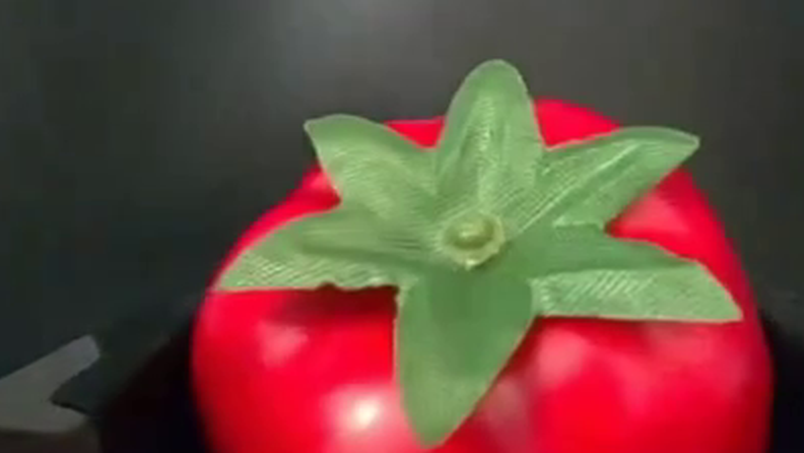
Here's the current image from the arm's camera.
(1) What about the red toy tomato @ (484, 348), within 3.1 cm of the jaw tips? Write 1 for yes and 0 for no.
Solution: 0
